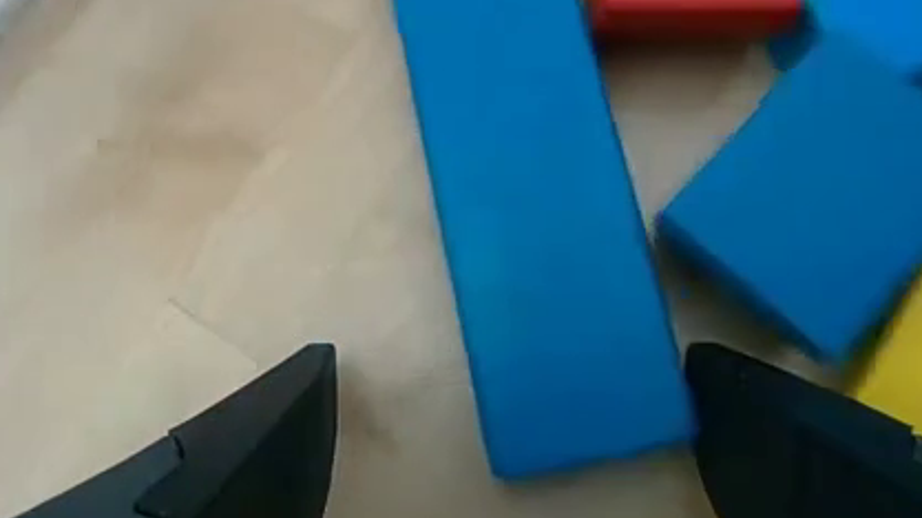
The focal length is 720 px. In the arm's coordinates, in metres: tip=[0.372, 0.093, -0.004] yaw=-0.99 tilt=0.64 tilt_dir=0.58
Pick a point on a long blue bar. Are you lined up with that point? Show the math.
Long blue bar: pixel (533, 302)
Spot straight below the gripper: (505, 386)
Gap right in the picture ~ 0.004 m
Gap up in the picture ~ 0.009 m
Picture right, in the arm's axes = (cos(yaw), sin(yaw)) = (cos(-0.99), sin(-0.99)) = (0.549, -0.836)
Picture up, in the arm's axes = (-sin(yaw), cos(yaw)) = (0.836, 0.549)
Move = gap right * picture right + gap up * picture up = 0.004 * (0.549, -0.836) + 0.009 * (0.836, 0.549) = (0.010, 0.002) m
Target = tip + move = (0.372, 0.093) + (0.010, 0.002) = (0.382, 0.095) m
Distance to move = sqrt(0.010**2 + 0.002**2) = 0.010 m
Lined up (within 0.02 m)? 0.010 < 0.02, so yes
